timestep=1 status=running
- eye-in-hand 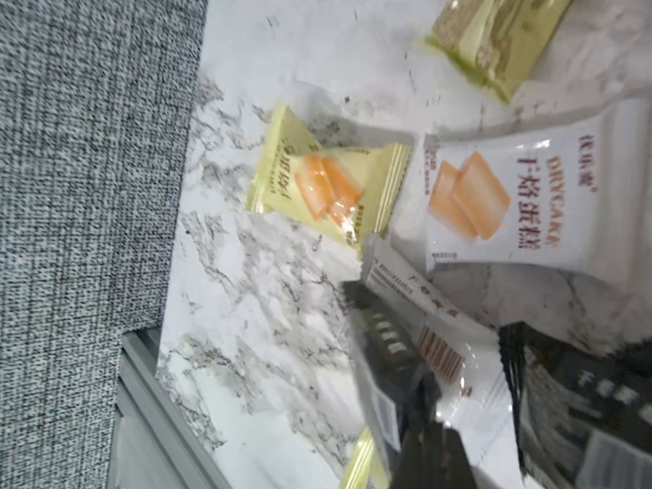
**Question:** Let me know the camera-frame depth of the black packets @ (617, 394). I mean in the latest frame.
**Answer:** ~4 in

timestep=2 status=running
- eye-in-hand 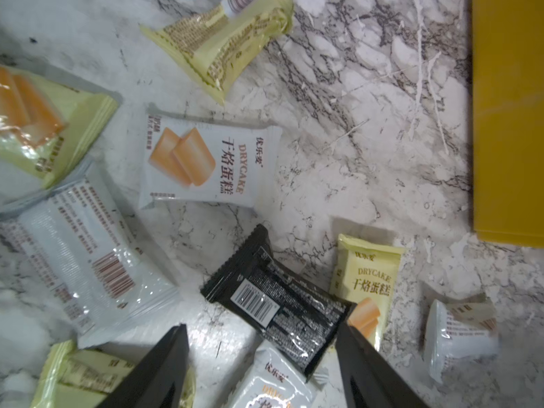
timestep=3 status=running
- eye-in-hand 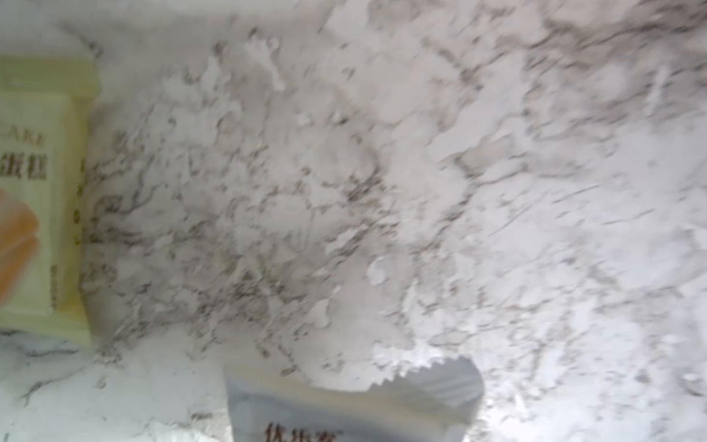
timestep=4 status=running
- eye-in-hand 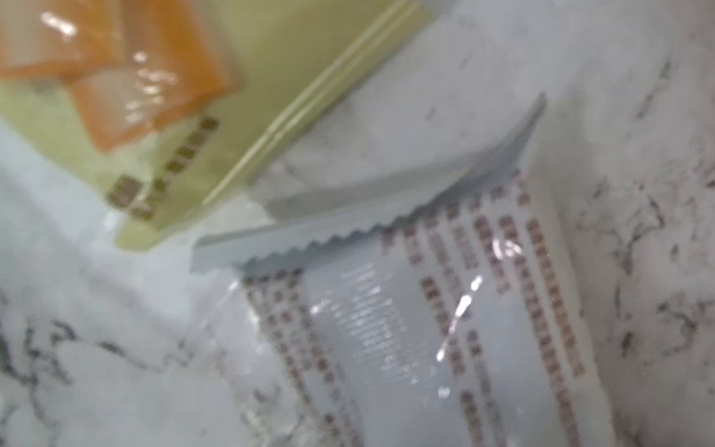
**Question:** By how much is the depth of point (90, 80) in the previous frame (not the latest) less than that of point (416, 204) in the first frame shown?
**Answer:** 2 in

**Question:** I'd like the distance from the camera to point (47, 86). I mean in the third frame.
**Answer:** ~4 in

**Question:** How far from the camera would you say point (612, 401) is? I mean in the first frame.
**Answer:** ~4 in

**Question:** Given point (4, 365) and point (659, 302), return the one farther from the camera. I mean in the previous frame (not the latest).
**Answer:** point (659, 302)

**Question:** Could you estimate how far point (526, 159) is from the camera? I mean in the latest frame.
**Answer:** ~3 in

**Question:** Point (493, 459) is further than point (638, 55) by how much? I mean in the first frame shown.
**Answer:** ~2 in

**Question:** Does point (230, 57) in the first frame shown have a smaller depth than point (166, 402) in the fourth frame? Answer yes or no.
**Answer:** no

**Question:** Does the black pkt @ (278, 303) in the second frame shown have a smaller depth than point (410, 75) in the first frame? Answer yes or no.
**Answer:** yes

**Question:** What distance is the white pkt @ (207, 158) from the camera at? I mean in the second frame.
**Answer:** ~5 in

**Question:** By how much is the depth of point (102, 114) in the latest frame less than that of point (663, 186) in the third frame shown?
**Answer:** 3 in

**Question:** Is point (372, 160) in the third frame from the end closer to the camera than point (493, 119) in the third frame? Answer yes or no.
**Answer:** no

